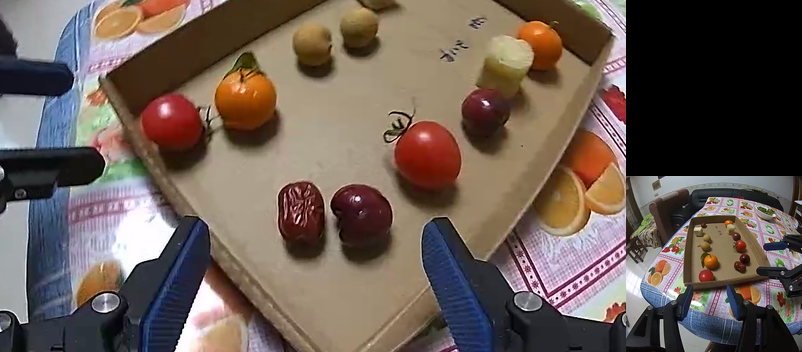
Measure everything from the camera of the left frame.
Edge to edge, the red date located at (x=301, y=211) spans 2.1 cm.
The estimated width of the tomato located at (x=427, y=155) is 3.4 cm.
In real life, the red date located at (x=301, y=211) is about 3.0 cm long.
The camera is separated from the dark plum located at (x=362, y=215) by 17.0 cm.
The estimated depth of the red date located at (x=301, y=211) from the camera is 17.6 cm.
